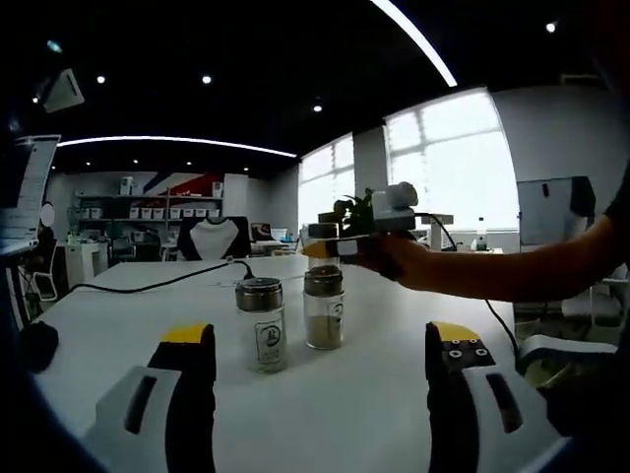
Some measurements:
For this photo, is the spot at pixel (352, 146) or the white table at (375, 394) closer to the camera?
The white table at (375, 394).
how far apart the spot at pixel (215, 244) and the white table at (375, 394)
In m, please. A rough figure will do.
About 1.2 m.
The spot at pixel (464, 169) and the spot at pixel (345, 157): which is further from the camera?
The spot at pixel (345, 157).
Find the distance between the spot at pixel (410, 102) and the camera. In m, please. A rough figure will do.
About 2.2 m.
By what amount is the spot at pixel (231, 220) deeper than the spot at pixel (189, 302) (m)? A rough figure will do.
About 0.9 m.
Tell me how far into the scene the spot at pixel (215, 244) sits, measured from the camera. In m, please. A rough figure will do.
About 1.1 m.
